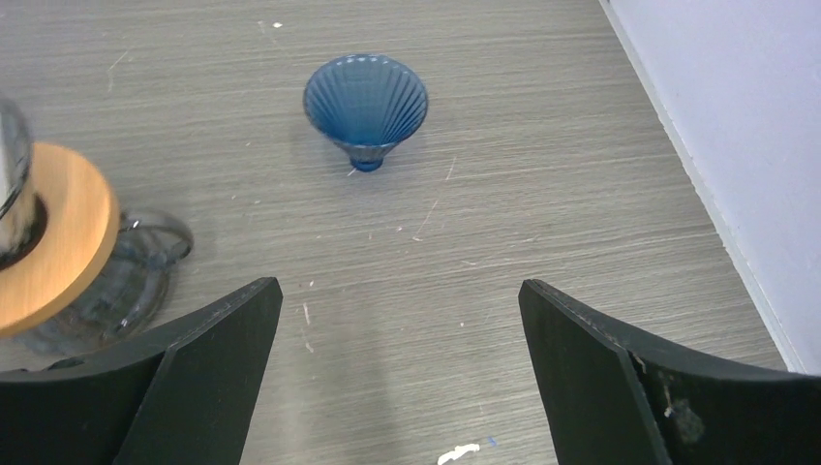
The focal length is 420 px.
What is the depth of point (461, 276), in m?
0.351
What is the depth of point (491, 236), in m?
0.368
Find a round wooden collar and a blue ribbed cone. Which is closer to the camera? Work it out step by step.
Round wooden collar: pixel (46, 280), depth ≈ 21.8 cm
Blue ribbed cone: pixel (366, 94), depth ≈ 35.3 cm
Depths: 21.8 < 35.3
Closer to the camera: round wooden collar
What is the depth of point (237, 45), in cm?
44.3
